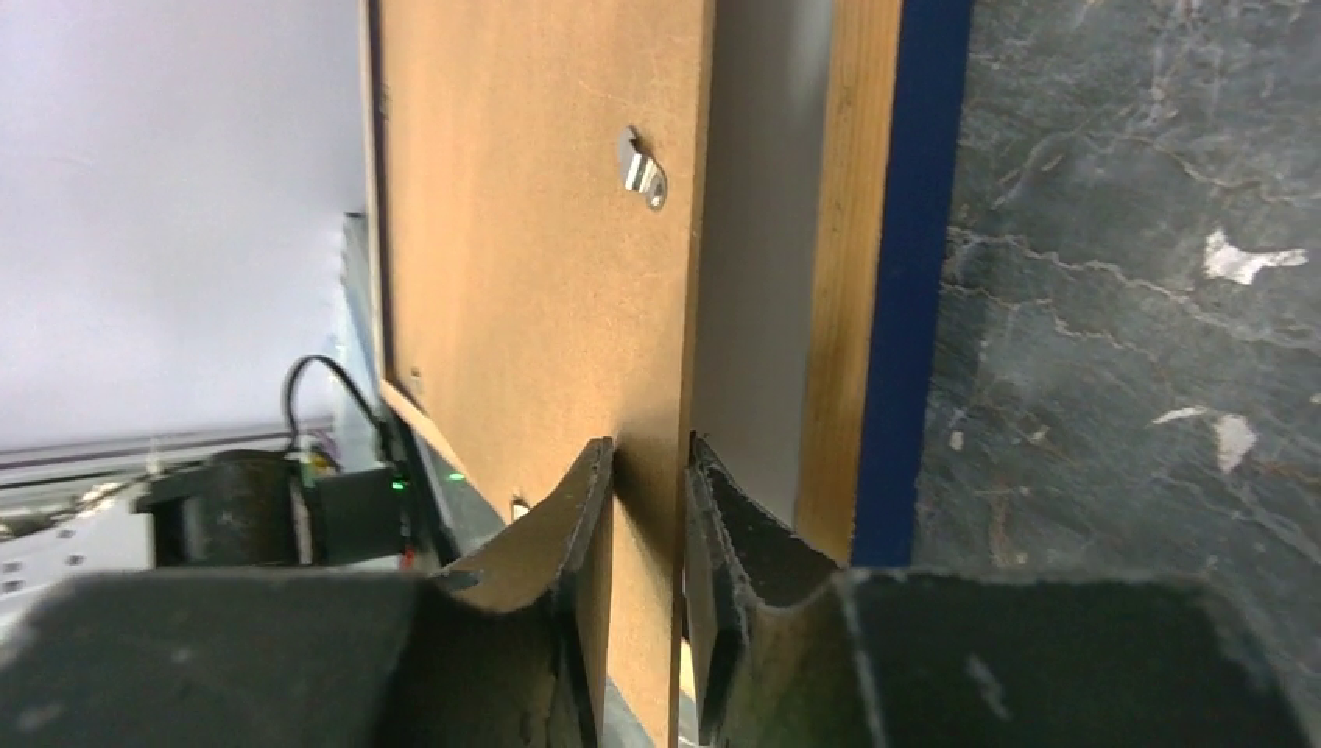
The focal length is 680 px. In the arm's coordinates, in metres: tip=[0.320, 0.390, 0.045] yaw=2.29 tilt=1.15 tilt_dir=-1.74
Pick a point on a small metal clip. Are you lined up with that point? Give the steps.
Small metal clip: at (639, 170)
Going straight down, the gripper lands at: (763, 435)
Offset right in the picture ≈ -0.004 m
Offset up in the picture ≈ 0.062 m
Picture right, in the arm's axes = (cos(yaw), sin(yaw)) = (cos(2.29), sin(2.29)) = (-0.659, 0.752)
Picture up, in the arm's axes = (-sin(yaw), cos(yaw)) = (-0.752, -0.659)
Move = offset right · picture right + offset up · picture up = -0.004 · (-0.659, 0.752) + 0.062 · (-0.752, -0.659) = (-0.044, -0.044) m
Target = tip + move = (0.320, 0.390) + (-0.044, -0.044) = (0.276, 0.346) m
Distance to move = √((-0.044)² + (-0.044)²) = 0.062 m
Lined up (within 0.02 m)? 0.062 ≥ 0.02, so no
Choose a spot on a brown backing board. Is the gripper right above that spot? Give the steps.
Brown backing board: at (538, 284)
Going straight down, the gripper lands at: (763, 435)
Offset right in the picture ≈ -0.069 m
Offset up in the picture ≈ 0.039 m
Picture right, in the arm's axes = (cos(yaw), sin(yaw)) = (cos(2.29), sin(2.29)) = (-0.659, 0.752)
Picture up, in the arm's axes = (-sin(yaw), cos(yaw)) = (-0.752, -0.659)
Move = offset right · picture right + offset up · picture up = -0.069 · (-0.659, 0.752) + 0.039 · (-0.752, -0.659) = (0.016, -0.078) m
Target = tip + move = (0.320, 0.390) + (0.016, -0.078) = (0.336, 0.312) m
Distance to move = √(0.016² + (-0.078)²) = 0.080 m
Lined up (within 0.02 m)? 0.080 ≥ 0.02, so no
